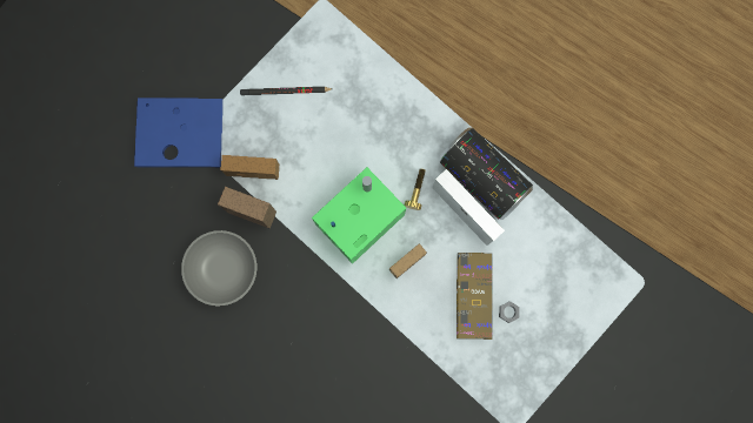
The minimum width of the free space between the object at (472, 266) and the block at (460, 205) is 1.1 centimetres.
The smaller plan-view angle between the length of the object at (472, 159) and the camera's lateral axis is 45°.
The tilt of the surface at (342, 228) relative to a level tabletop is 0°.
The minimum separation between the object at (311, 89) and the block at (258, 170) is 9.5 centimetres.
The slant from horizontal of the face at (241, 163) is 0°.
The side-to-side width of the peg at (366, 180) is 1.2 centimetres.
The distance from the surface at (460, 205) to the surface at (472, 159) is 6.5 centimetres.
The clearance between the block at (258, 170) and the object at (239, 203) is 2.7 centimetres.
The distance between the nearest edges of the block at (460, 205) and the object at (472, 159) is 0.7 centimetres.
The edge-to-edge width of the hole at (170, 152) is 2.2 centimetres.
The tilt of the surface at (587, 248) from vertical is 90°.
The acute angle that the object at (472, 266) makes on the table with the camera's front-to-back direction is 1°.
